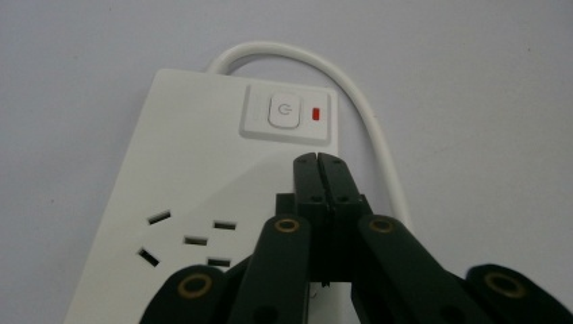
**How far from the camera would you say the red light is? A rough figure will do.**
13 centimeters

